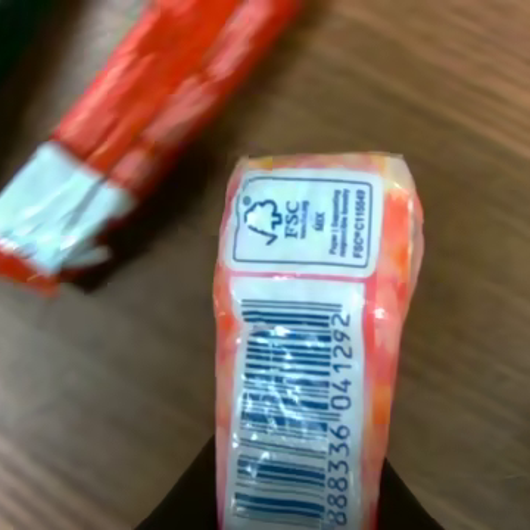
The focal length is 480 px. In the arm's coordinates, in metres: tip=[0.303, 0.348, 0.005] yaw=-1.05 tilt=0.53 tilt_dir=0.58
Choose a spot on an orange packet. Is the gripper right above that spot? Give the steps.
Orange packet: at (318, 339)
Where the gripper would land: (290, 438)
Error right in the image ≈ 0.005 m
Error up in the image ≈ 0.021 m
Image right, in the arm's axes = (cos(yaw), sin(yaw)) = (cos(-1.05), sin(-1.05)) = (0.498, -0.867)
Image up, in the arm's axes = (-sin(yaw), cos(yaw)) = (0.867, 0.498)
Move = error right × image right + error up × image up = 0.005 × (0.498, -0.867) + 0.021 × (0.867, 0.498) = (0.021, 0.006) m
New position = tip + move = (0.303, 0.348) + (0.021, 0.006) = (0.324, 0.354) m
Distance to move = √(0.021² + 0.006²) = 0.022 m
Lined up (within 0.02 m)? 0.022 ≥ 0.02, so no
